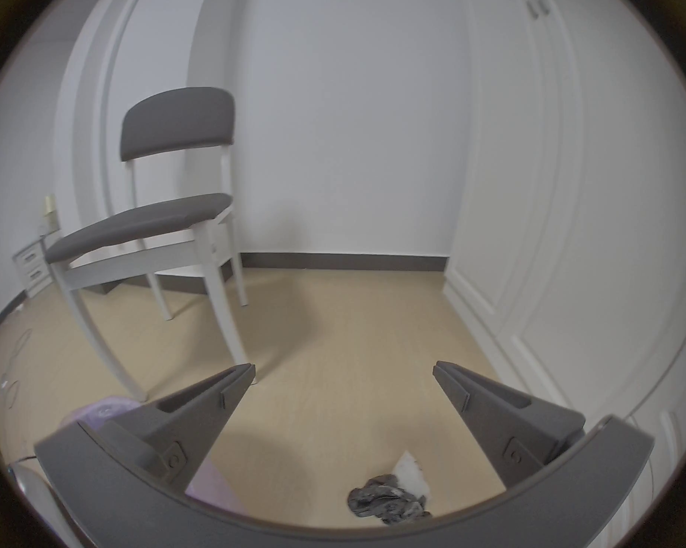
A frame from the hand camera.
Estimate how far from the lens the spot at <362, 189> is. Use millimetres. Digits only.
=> 849
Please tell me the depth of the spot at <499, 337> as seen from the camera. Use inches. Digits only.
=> 17.8
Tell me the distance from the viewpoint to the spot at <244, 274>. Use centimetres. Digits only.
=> 95.5
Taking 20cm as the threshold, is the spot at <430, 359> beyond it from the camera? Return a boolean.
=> true
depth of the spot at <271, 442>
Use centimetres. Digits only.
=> 31.6
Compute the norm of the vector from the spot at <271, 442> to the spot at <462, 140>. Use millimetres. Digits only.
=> 1289
